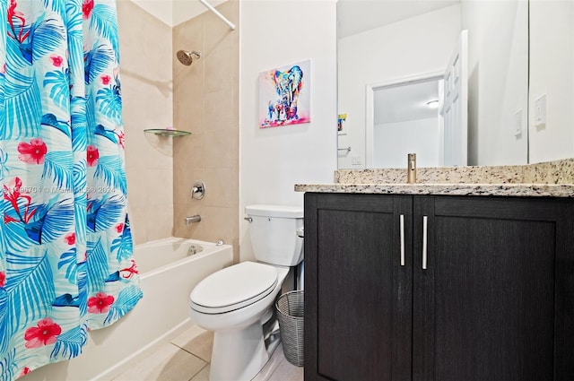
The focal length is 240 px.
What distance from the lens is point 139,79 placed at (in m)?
1.88

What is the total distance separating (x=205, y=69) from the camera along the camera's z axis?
6.39ft

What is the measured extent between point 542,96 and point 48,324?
6.80 ft

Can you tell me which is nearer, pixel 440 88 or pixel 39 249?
pixel 39 249

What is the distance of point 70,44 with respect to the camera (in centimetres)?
101

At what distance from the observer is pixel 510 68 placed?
104 cm

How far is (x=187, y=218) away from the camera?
6.25 feet

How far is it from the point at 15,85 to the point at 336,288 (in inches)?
55.3

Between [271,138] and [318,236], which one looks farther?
[271,138]

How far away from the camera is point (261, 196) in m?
1.76

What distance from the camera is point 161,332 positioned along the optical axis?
1.40 m

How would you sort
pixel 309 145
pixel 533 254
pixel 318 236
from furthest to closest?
pixel 309 145 → pixel 318 236 → pixel 533 254

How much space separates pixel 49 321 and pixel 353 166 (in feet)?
5.18

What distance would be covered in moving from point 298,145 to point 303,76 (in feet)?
1.46

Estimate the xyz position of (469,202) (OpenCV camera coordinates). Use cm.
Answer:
(52, 3, 69)

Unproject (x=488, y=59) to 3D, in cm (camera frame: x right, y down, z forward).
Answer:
(95, -62, 113)

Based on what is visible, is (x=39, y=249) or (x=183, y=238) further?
(x=183, y=238)

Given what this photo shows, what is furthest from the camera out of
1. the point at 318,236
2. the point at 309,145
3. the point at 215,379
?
the point at 309,145

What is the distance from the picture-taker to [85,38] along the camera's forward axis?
1159 mm

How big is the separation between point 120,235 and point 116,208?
5.3 inches

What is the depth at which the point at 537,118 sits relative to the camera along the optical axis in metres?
0.89

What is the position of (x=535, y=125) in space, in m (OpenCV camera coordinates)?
(0.94, -0.24, 0.91)

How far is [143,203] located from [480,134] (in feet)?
7.37
